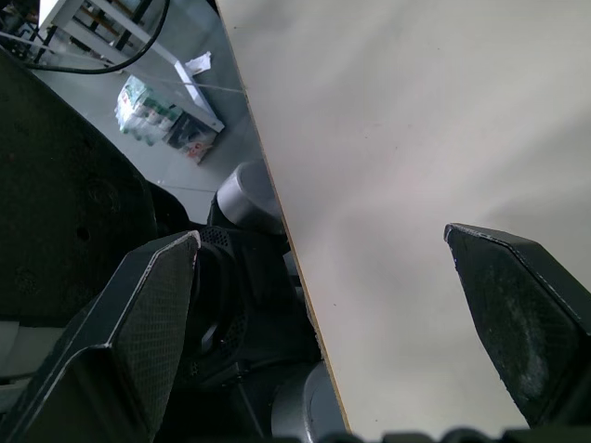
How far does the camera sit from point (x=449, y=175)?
150 millimetres
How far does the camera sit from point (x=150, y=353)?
70 millimetres
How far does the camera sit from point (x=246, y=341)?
279 millimetres
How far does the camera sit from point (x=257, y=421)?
277 millimetres
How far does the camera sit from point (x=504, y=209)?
132 millimetres
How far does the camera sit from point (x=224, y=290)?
288 millimetres
